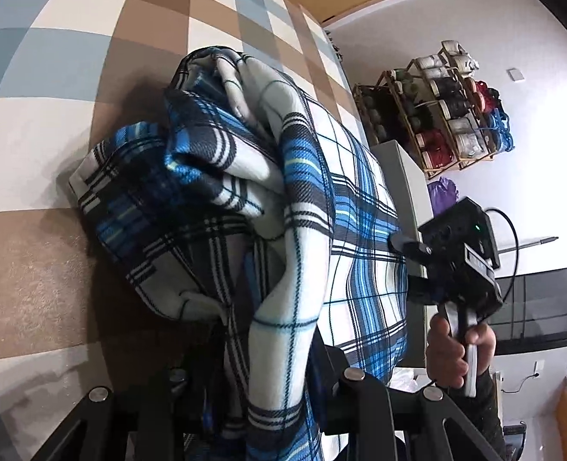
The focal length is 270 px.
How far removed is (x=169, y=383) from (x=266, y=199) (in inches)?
2.81

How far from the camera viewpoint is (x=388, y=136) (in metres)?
1.259

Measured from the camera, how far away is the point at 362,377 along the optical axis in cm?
7.7

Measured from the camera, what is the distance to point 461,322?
0.170 meters

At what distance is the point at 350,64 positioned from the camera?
1576 millimetres

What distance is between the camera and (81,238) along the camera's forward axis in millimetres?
95

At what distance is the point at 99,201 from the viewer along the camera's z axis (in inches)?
3.74

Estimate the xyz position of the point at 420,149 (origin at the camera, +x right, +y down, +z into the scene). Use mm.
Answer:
(662, -402, 1124)

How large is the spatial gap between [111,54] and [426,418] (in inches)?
9.05

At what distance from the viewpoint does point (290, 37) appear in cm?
30.1

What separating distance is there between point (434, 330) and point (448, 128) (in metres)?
1.197

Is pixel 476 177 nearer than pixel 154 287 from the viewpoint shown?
No

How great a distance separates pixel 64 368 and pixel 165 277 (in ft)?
0.218

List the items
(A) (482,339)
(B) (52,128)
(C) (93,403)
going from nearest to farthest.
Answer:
(C) (93,403) < (B) (52,128) < (A) (482,339)

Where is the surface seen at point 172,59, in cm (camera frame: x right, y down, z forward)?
(-7.4, -12.5, 14.9)

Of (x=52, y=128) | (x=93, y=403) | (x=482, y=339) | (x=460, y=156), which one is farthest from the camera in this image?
(x=460, y=156)

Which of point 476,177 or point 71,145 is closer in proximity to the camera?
point 71,145

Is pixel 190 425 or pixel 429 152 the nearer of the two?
pixel 190 425

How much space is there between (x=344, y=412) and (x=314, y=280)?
4.4 centimetres

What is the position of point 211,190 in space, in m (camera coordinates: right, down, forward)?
(-0.024, -0.014, 0.087)

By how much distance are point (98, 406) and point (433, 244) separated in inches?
10.92

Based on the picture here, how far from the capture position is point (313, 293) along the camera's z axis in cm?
8.1

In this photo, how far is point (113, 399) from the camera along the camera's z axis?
60mm
